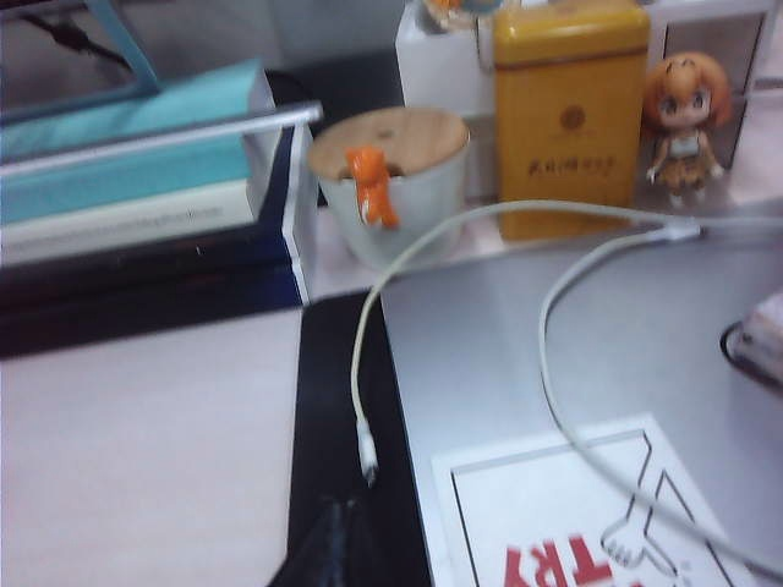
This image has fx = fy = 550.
Prompt: Is the target, the lid at column 417, row 140, left or right of where the fingers are?
A: right
B: left
Response: A

Prompt: how far in front of the tool tip is the lid at column 417, row 140, along the approach
A: 0.158 m
B: 0.086 m
C: 0.046 m
D: 0.292 m
Response: D

